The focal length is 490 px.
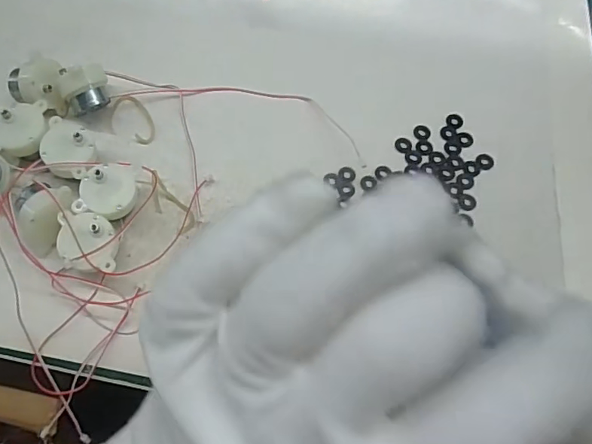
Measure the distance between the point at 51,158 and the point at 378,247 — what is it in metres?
0.229

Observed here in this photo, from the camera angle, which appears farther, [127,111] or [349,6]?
[349,6]

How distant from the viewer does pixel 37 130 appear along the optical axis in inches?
10.83

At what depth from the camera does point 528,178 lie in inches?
13.09

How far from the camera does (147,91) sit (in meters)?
0.318

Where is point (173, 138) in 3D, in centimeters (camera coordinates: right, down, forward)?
(-8.1, -5.5, 31.1)

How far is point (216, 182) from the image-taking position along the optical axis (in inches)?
12.03

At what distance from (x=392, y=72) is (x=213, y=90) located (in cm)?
12.6

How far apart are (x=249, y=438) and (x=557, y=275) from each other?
0.794 feet

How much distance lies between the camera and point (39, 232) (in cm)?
25.4

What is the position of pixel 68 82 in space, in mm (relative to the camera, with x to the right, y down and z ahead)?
(-143, -88, 285)

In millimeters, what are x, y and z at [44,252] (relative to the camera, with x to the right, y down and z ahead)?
(-140, 17, 256)

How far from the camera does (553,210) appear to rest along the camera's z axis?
0.328 m

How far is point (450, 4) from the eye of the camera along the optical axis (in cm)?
37.2

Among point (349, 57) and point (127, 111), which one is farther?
point (349, 57)

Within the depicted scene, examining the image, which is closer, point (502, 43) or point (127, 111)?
point (127, 111)

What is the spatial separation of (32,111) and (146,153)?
7.5 cm

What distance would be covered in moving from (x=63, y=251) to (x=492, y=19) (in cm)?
33.5

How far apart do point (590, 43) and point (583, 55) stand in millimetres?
12

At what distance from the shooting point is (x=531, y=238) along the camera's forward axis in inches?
12.53

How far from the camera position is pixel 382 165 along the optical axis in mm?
324
